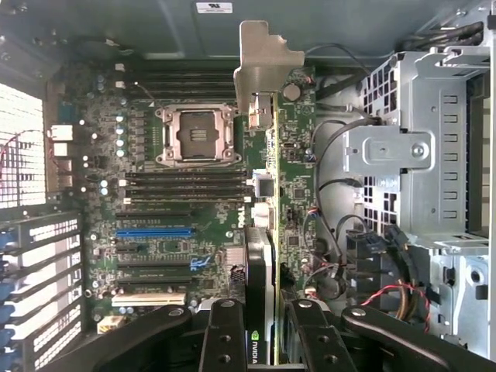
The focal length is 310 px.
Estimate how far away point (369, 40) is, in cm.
32.6
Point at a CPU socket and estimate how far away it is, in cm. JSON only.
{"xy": [198, 135], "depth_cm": 36.7}
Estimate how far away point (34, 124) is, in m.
0.31
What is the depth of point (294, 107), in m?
0.37
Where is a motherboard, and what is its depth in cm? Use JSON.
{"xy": [173, 172], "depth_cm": 36.7}
